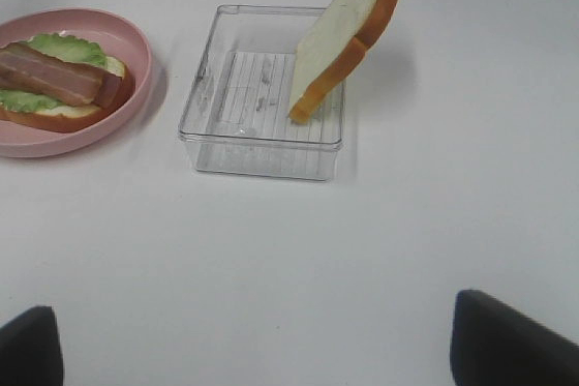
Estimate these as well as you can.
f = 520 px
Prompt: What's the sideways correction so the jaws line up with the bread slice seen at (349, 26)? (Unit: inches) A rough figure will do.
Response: 4 in to the right

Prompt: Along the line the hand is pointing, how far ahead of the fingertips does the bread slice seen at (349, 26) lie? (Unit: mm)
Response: 338 mm

